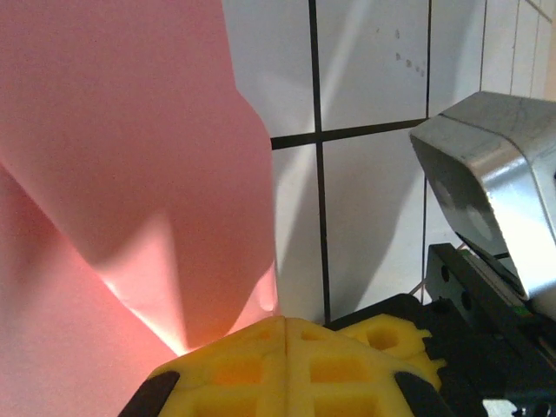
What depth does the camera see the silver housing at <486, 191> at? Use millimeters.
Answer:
70 millimeters.
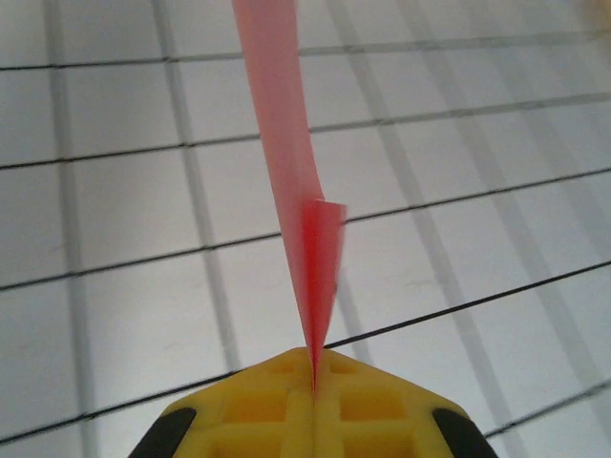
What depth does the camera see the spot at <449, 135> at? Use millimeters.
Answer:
408 millimeters.
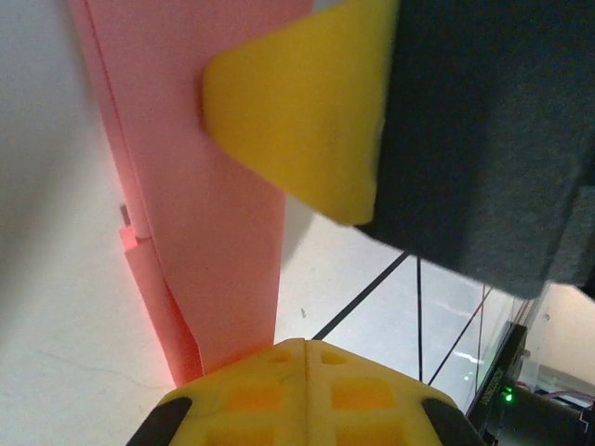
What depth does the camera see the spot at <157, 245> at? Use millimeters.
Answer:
70 millimeters.
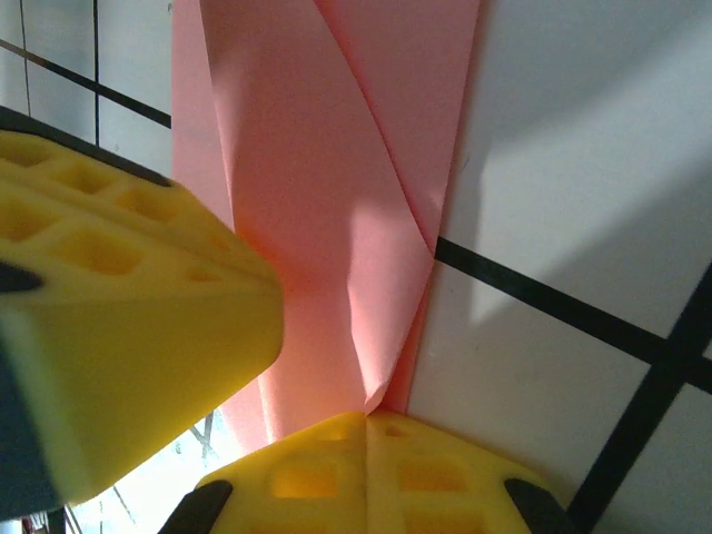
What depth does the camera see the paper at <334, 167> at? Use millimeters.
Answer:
87 millimeters.
